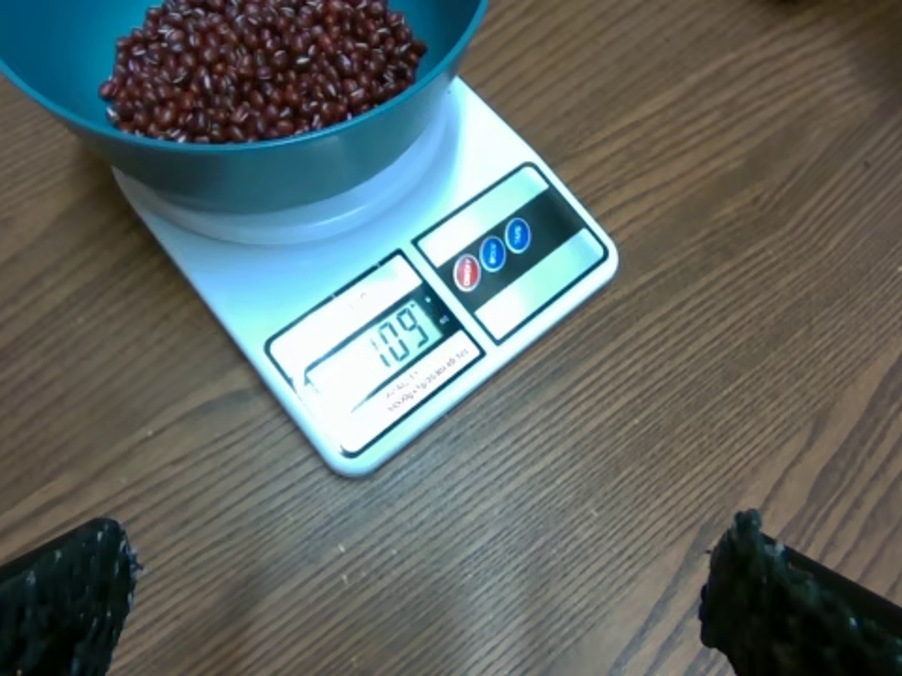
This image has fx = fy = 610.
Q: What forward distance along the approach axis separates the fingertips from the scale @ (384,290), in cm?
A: 15.6 cm
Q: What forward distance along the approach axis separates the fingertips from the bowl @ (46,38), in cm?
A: 16.2 cm
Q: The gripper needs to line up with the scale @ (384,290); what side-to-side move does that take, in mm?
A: 18 mm to the left
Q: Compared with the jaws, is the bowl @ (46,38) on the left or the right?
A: left
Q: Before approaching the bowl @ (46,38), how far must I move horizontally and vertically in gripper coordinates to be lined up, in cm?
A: 13.3 cm to the left / 7.4 cm up
